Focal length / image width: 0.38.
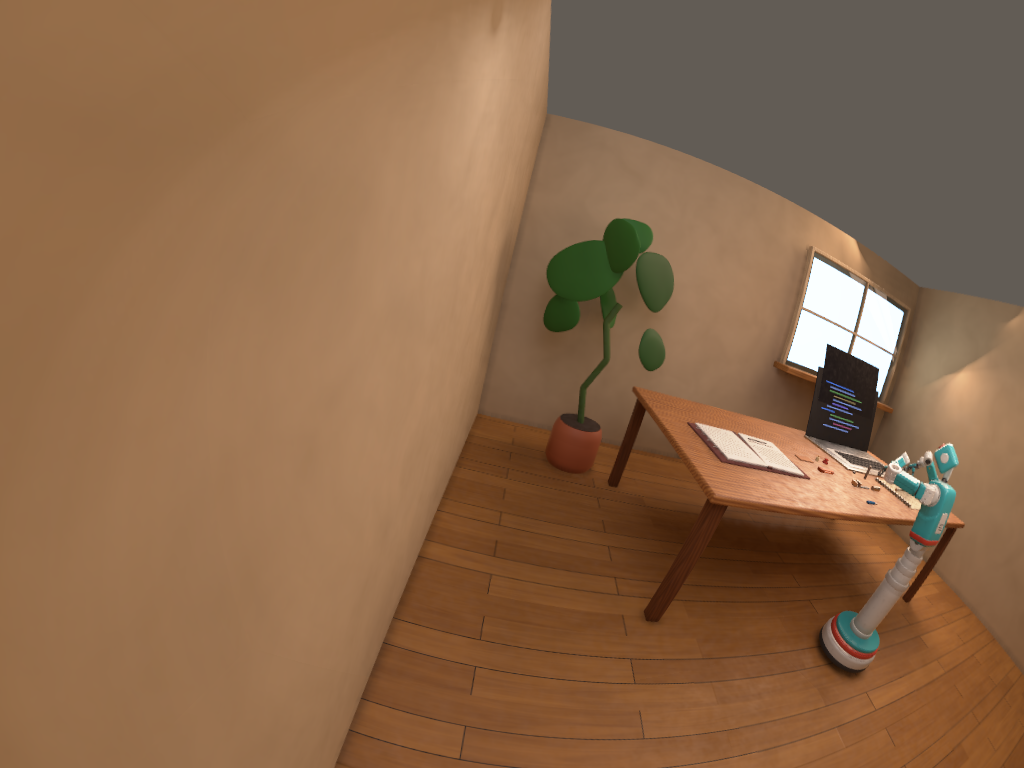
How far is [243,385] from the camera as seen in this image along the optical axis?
299 mm

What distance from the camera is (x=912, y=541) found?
1031 mm

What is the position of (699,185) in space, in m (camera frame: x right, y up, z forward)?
(1.602, 1.696, 2.757)

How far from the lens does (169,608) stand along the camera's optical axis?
0.199 m

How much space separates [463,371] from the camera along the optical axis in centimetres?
185.7

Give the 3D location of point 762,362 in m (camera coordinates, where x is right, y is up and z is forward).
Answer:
(2.364, 0.203, 3.143)

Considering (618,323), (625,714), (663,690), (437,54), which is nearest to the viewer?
(437,54)

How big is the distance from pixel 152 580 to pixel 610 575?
196.5cm

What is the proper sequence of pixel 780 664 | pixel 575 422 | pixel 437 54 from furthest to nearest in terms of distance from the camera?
pixel 575 422, pixel 780 664, pixel 437 54

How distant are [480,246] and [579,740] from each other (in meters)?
1.831

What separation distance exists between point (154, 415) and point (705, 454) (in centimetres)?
185.2

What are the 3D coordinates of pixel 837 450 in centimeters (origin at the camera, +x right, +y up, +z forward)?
(246.3, -50.3, 218.8)

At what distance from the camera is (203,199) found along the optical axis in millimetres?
190

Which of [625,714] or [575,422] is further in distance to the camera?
[575,422]

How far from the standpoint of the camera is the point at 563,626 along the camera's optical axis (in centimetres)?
141.7

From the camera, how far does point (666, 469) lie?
10.423ft

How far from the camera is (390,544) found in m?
1.049

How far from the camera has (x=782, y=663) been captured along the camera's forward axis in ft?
3.961

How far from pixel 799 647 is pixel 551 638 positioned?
137.6 centimetres

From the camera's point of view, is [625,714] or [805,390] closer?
[625,714]

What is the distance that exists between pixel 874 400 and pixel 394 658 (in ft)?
12.767

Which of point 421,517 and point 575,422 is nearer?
point 421,517

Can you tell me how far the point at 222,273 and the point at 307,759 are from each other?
0.947 meters
